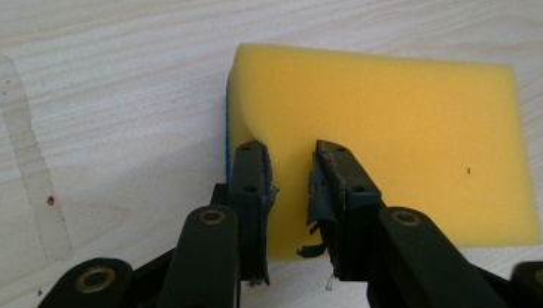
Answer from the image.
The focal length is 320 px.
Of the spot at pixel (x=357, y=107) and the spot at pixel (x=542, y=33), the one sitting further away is the spot at pixel (x=542, y=33).
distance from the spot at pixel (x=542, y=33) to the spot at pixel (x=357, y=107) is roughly fifteen centimetres
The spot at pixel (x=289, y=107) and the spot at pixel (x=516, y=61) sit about fifteen centimetres from each other.
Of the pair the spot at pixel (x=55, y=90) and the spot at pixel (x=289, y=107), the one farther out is the spot at pixel (x=55, y=90).
